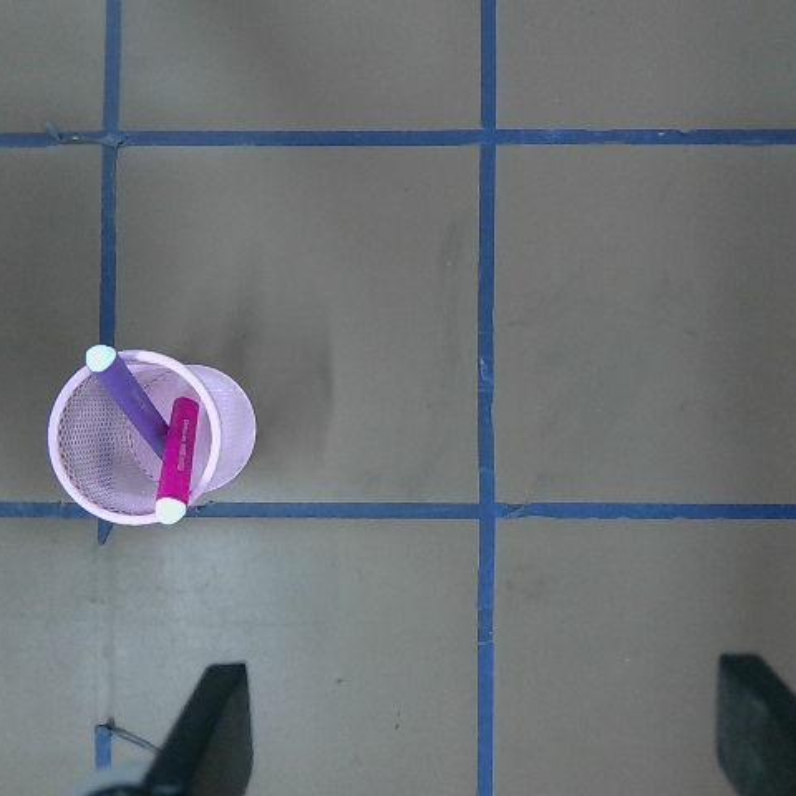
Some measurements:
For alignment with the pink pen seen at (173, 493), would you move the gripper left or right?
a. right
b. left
b.
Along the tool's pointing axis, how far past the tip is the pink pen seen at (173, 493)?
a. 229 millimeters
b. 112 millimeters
a.
